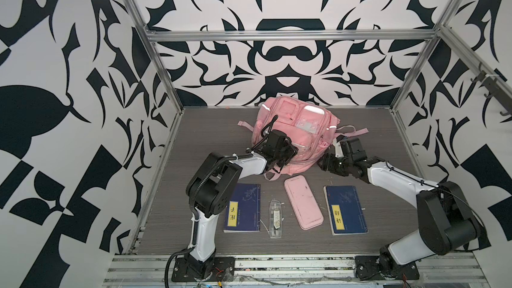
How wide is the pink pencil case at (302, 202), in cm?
9.2
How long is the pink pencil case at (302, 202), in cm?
22.1
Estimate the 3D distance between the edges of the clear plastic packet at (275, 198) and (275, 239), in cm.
14.3
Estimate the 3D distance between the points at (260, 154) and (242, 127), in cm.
43.8
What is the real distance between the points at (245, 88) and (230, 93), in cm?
9.1
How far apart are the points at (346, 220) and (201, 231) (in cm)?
53.5
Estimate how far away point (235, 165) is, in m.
0.565
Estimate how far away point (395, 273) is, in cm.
69.2
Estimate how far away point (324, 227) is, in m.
0.843
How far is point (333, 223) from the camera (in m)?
0.836
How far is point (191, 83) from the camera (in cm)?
117.4
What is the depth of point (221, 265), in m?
0.754
